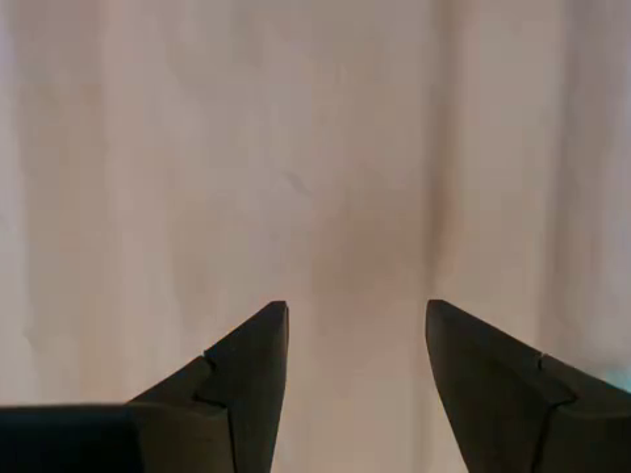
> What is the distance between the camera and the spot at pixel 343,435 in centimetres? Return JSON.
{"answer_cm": 18.8}
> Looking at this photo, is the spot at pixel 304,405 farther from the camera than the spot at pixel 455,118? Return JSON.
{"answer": true}
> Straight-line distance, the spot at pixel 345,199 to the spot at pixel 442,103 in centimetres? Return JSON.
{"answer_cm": 5.2}
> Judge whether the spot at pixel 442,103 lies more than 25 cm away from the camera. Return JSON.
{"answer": false}
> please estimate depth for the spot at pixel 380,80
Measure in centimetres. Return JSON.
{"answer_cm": 16.5}
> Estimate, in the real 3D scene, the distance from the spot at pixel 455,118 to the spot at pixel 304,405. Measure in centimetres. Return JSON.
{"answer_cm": 13.6}
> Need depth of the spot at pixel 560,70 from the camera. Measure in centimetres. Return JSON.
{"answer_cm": 15.6}
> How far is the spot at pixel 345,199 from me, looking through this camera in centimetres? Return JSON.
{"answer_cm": 17.3}
